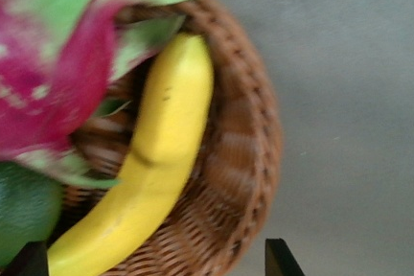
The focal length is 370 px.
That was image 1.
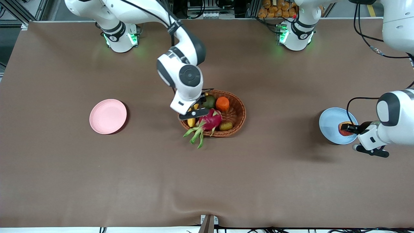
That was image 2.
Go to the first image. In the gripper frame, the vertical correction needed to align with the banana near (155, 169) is 1.7 cm up.
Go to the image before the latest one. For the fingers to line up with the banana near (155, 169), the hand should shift 0.4 cm to the left.
